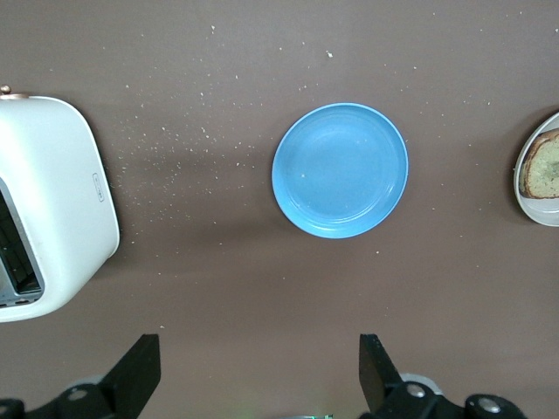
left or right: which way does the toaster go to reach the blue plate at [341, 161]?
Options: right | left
right
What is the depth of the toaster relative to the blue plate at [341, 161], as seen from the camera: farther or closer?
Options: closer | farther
closer
